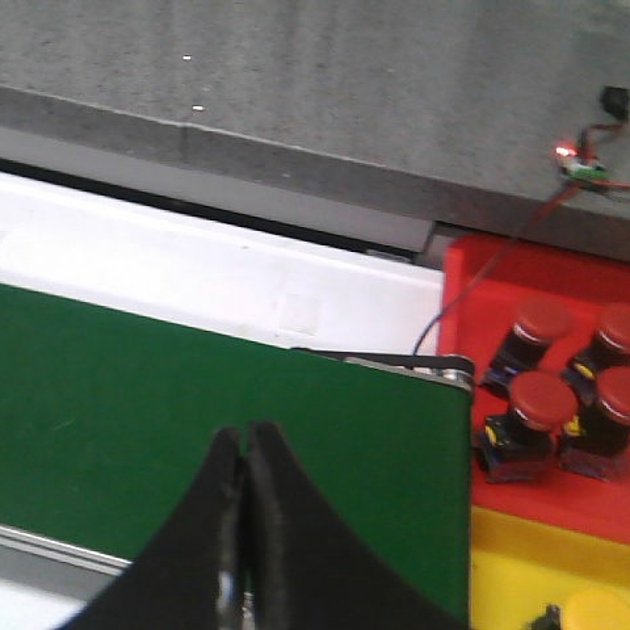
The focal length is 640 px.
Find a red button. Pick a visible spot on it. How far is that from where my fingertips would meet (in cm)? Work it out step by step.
Where the fingertips would meet: at (256, 477), depth ~ 11.7 cm
Red button: at (542, 399), depth ~ 37.3 cm
Ahead = object depth - fingertip depth = 37.3 - 11.7 = 25.6 cm
Right of the fingertips ~ 17.0 cm
Down from the fingertips ~ 2.5 cm
Total distance = sqrt(ahead**2 + right**2 + down**2) = sqrt(25.6**2 + 17.0**2 + 2.5**2) = 30.8 cm
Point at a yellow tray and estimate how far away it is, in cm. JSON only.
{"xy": [528, 563], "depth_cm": 38.2}
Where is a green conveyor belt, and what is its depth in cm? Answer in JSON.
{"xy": [53, 416], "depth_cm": 35.7}
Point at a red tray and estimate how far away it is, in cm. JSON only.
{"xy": [621, 511], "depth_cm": 40.9}
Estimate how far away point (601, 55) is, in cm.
66.5
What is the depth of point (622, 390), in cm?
38.1
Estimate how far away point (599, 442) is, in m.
0.401
